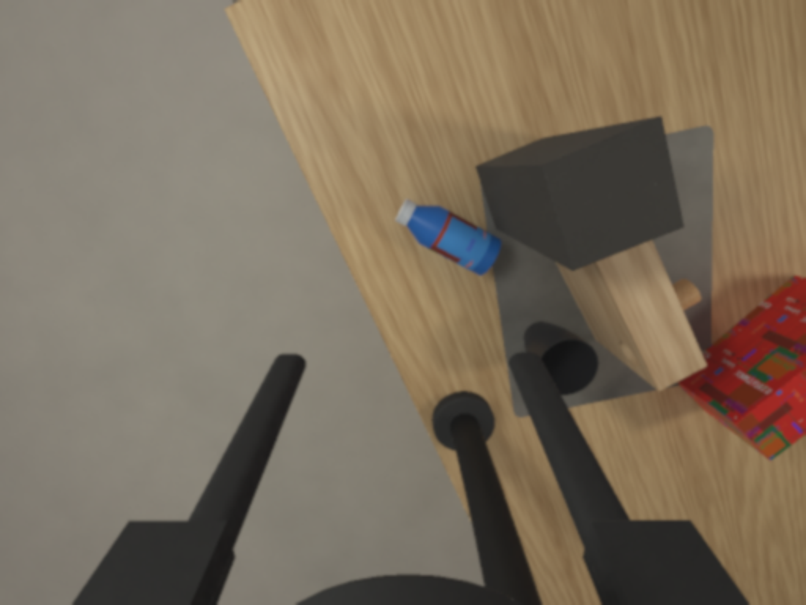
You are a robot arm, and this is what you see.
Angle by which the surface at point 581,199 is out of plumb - 90°
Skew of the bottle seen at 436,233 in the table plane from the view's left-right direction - 28°
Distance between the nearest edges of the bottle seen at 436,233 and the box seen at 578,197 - 0.8 centimetres
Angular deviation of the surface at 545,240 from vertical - 0°
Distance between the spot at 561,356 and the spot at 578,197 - 32.1 centimetres
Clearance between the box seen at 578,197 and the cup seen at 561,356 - 12.9 centimetres
